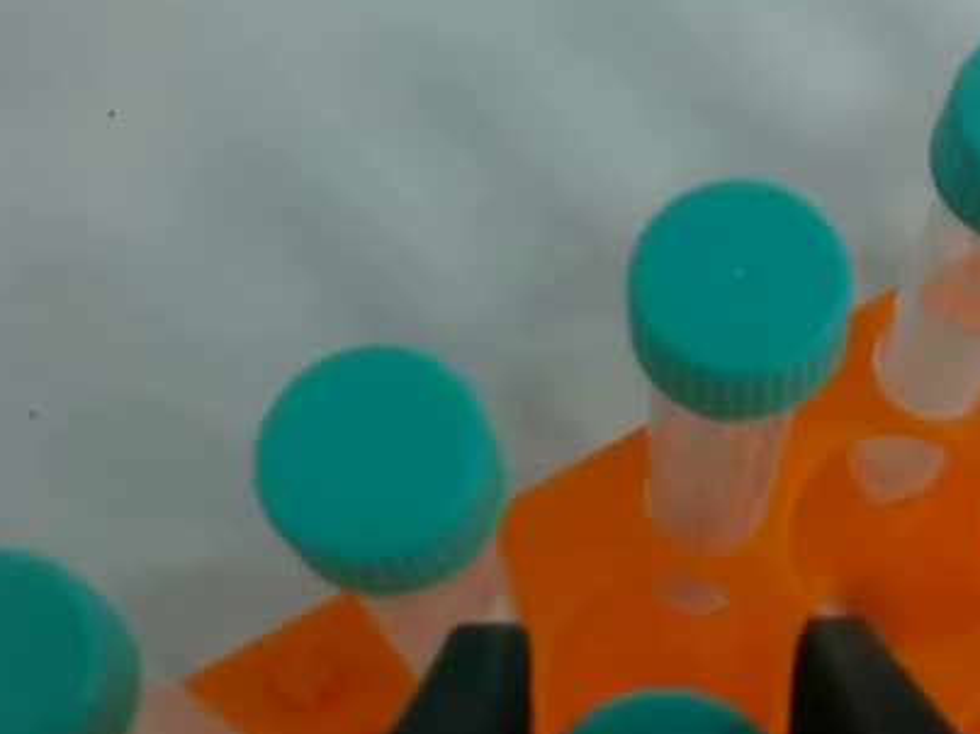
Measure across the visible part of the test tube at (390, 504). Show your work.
Real size ≈ 2.1 cm
Edge pixels: (304, 558), (494, 440)
Apparent size = √((494 − 304)² + (558 − 440)²) = 224 px
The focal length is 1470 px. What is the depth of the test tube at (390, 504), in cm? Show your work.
Distance from the camera = focal length × real size ÷ apparent size = 1470 × 2.1 ÷ 224 = 13.8 cm
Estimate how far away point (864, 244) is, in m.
0.286
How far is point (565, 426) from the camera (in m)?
0.267
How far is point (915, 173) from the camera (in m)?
0.293
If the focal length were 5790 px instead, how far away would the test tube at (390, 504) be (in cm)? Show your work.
Distance from the camera = focal length × real size ÷ apparent size = 5790 × 2.1 ÷ 224 = 54.3 cm
